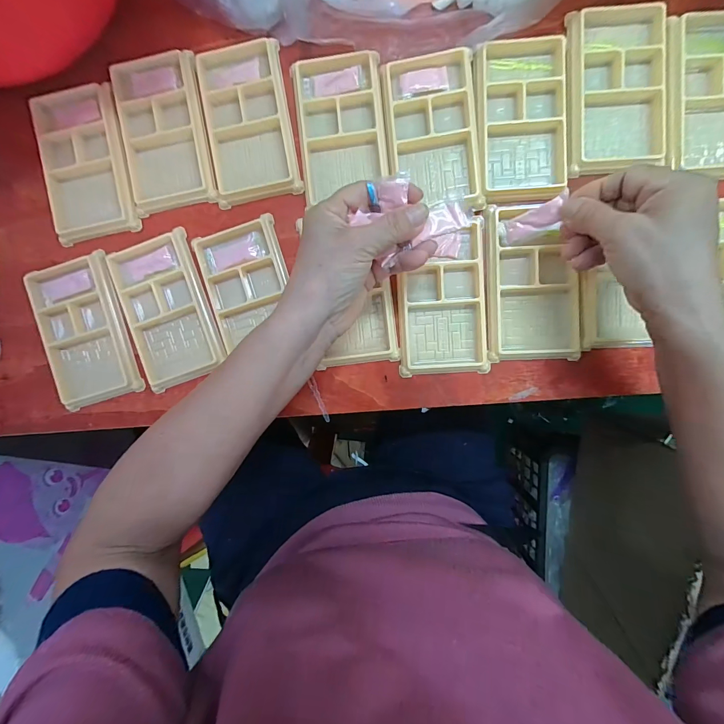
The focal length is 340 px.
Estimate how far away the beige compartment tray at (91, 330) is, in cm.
32.7
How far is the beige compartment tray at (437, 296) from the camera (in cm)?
30.8
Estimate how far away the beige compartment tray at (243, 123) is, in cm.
31.4
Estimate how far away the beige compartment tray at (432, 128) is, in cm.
29.9
